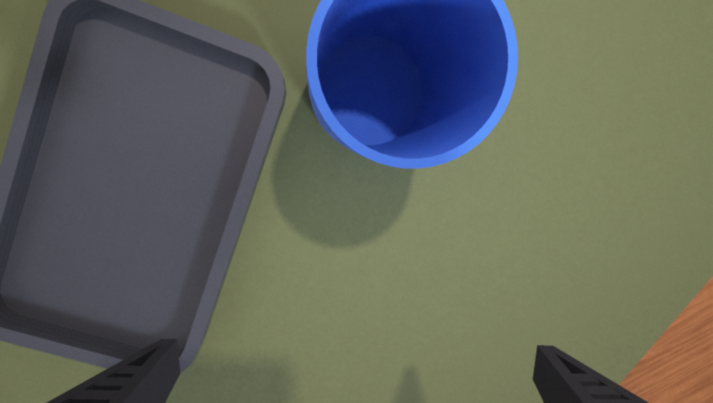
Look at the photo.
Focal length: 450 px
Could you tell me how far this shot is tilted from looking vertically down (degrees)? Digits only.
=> 10
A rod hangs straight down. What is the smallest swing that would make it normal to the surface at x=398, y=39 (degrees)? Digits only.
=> 87
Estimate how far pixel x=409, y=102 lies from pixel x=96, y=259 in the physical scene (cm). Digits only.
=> 13.4
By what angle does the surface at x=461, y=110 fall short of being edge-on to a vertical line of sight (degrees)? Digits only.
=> 1
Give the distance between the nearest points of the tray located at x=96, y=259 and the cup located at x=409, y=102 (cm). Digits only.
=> 0.9
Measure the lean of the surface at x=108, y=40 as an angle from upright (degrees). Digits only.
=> 90
